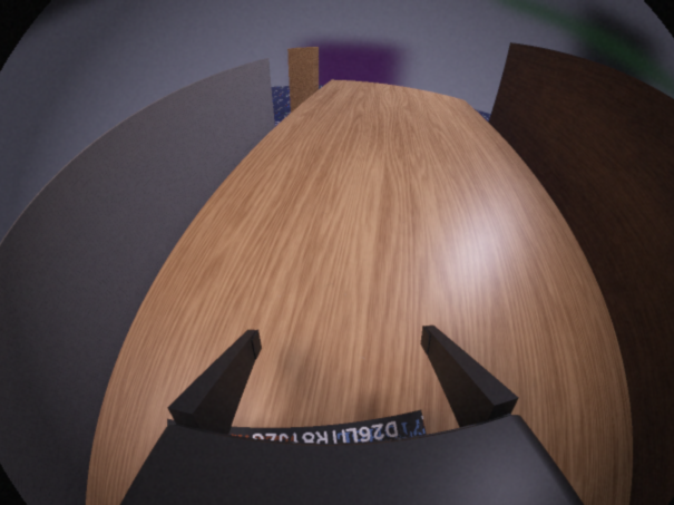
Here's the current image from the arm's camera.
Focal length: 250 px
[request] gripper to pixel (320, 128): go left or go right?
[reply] Left
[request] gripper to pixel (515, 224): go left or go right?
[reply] Right
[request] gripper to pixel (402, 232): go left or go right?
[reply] Right
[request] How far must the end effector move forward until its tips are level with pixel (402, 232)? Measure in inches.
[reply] 5.0 inches
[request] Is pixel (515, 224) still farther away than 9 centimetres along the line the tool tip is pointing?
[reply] Yes
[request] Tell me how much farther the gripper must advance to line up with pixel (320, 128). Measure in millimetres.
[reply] 370 millimetres
